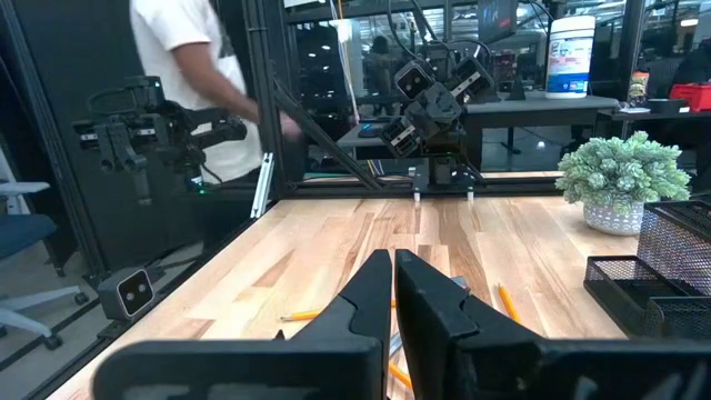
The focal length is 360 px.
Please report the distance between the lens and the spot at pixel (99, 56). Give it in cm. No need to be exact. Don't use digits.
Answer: One hundred ninety-three centimetres.
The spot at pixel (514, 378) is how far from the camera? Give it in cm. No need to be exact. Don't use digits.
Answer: Four centimetres.
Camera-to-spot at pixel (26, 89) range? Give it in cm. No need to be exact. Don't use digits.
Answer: One hundred seventy-seven centimetres.
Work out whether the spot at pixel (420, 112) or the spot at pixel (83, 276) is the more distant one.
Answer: The spot at pixel (83, 276).
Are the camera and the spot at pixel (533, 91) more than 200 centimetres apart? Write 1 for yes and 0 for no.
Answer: 0
